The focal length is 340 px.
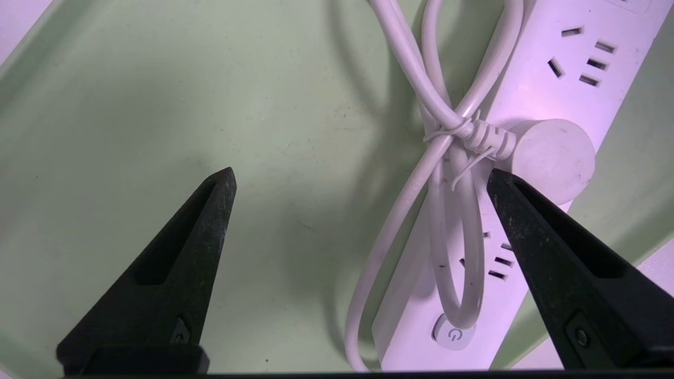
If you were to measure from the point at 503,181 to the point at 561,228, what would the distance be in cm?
2.8

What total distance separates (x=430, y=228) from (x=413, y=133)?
0.159ft

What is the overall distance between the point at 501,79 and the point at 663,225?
12.6cm

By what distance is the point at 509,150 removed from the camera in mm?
120

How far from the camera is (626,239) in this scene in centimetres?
17.2

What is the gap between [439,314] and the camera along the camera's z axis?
0.143 metres

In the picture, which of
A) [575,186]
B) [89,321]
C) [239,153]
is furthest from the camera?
[239,153]

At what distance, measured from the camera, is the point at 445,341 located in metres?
0.144

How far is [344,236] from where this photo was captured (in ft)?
0.561

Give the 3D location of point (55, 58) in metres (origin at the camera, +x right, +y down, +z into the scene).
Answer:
(-0.129, -0.061, 0.154)

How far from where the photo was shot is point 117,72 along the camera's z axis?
156 mm

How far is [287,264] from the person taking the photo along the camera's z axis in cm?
17.3

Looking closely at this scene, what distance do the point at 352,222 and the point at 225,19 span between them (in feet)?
0.365

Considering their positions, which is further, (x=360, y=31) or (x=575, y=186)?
(x=360, y=31)

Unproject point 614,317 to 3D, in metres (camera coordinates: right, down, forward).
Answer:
(0.054, 0.025, 0.065)

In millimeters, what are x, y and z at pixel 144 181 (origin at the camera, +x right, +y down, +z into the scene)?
(-94, -5, 165)

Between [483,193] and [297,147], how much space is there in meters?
0.085

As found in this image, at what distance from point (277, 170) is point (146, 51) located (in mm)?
81

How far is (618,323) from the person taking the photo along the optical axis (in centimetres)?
6.5

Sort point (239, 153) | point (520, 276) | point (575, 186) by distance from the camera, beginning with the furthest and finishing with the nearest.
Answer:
point (239, 153) > point (520, 276) > point (575, 186)

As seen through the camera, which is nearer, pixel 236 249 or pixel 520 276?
pixel 520 276

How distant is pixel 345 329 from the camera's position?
0.164 m

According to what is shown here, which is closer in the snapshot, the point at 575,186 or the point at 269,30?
the point at 575,186
